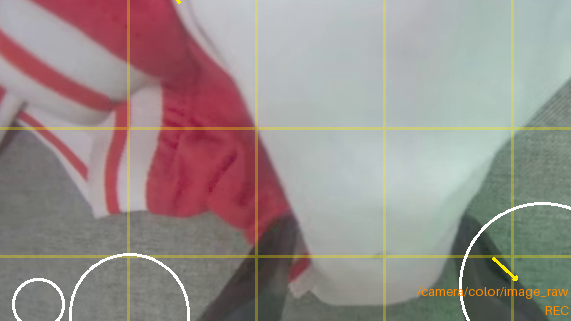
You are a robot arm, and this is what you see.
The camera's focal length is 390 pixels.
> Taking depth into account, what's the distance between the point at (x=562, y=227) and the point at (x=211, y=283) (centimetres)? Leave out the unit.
11.0
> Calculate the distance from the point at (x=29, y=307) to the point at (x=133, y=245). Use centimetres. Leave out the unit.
4.9
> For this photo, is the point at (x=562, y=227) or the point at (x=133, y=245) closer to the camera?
point at (x=562, y=227)
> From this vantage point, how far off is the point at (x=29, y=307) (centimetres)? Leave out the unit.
16.0
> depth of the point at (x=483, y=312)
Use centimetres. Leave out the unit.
7.6
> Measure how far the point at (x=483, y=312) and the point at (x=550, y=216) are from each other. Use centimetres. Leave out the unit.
4.7
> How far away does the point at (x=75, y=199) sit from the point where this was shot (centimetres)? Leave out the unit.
15.3
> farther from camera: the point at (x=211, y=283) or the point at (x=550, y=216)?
point at (x=211, y=283)
